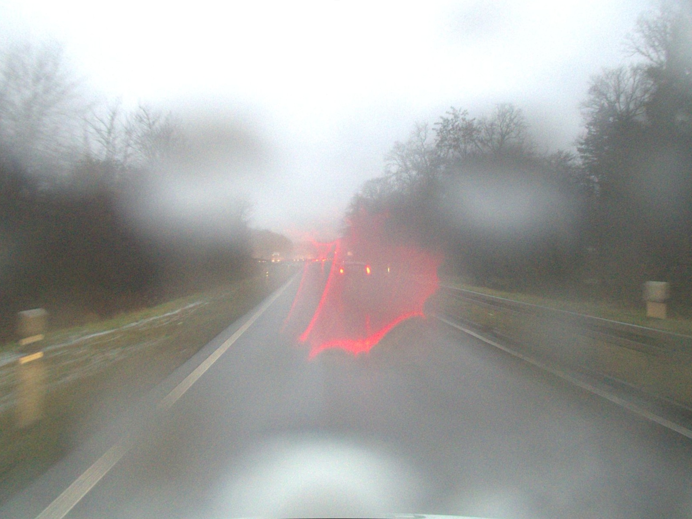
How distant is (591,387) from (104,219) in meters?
20.6

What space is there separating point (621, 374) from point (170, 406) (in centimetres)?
577

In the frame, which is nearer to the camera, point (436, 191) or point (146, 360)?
point (146, 360)

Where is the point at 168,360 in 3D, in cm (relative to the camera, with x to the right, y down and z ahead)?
(-264, 143, 1037)

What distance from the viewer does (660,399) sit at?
8.33m

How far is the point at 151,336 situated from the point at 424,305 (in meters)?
12.6

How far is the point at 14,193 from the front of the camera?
69.4 ft

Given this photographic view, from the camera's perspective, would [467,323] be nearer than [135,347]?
No

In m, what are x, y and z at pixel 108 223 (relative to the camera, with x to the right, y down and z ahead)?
(-8.78, -1.25, 25.64)

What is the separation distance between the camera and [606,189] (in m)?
48.1

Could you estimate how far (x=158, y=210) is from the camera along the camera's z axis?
36.9 m

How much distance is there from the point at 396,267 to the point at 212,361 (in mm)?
30623

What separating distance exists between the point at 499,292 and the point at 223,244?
32234 mm

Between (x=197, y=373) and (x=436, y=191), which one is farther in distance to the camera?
(x=436, y=191)

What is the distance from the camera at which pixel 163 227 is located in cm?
3715

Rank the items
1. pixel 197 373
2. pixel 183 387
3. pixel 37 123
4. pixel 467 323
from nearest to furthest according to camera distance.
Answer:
1. pixel 183 387
2. pixel 197 373
3. pixel 467 323
4. pixel 37 123

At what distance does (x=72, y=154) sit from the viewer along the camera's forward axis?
24.8 metres

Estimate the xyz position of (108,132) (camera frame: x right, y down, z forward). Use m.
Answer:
(-10.52, -5.33, 30.74)

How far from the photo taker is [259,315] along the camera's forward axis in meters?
19.0

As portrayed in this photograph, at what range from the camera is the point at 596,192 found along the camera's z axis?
48302 millimetres

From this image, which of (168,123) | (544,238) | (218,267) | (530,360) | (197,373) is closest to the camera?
(197,373)

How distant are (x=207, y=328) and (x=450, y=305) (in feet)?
30.1

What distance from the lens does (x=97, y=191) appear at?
25.5m
